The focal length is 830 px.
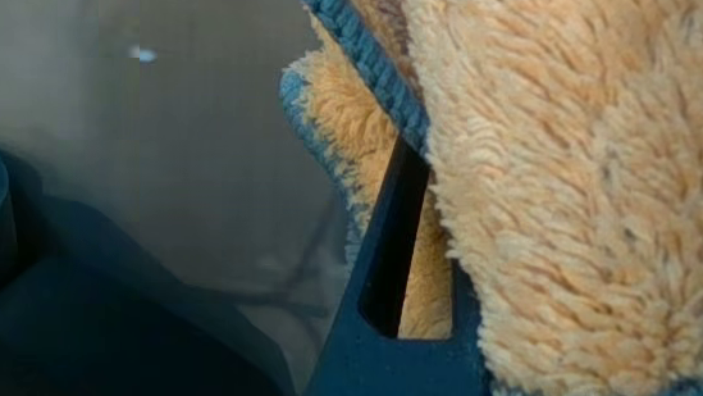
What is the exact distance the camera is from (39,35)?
0.47m

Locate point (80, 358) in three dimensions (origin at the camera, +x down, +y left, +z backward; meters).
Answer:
(0.075, 0.128, -0.424)

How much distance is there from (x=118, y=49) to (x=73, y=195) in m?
0.11

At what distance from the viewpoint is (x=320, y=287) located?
53.1 centimetres

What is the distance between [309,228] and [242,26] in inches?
5.17

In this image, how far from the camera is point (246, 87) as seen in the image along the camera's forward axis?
1.520ft

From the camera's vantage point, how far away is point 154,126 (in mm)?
488

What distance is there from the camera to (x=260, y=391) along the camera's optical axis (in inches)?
20.20

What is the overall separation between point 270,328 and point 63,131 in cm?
17.7

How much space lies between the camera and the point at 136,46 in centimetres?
46.2

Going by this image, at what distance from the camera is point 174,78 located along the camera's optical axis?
46.8cm

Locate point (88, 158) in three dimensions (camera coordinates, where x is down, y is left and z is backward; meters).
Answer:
(-0.025, 0.153, -0.508)

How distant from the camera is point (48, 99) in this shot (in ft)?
1.61

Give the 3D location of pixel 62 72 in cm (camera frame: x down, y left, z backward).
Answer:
(-7.2, 16.0, -47.9)

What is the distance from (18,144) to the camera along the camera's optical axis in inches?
20.12
